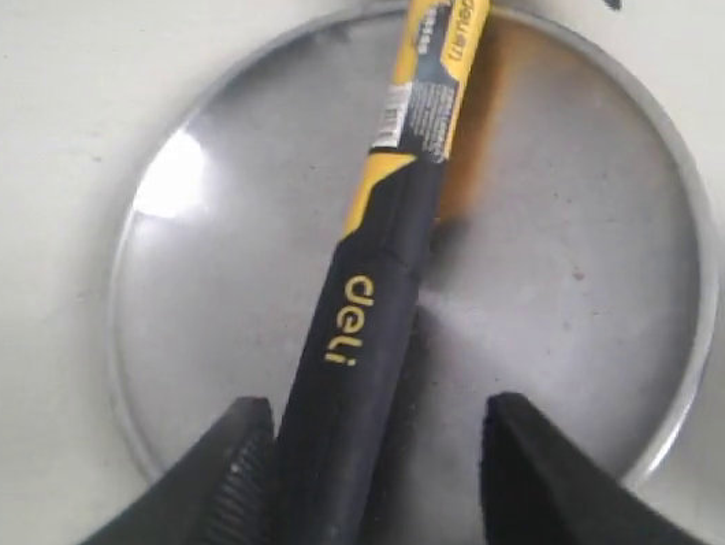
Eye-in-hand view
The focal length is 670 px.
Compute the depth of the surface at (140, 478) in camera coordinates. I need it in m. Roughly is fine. 0.25
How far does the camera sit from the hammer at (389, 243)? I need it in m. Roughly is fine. 0.21
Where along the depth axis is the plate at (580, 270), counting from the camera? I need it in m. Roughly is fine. 0.21
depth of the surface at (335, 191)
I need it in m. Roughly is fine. 0.25
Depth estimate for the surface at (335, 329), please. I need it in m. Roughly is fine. 0.20
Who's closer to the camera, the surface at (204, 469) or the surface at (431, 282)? surface at (204, 469)
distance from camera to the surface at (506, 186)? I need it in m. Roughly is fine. 0.23
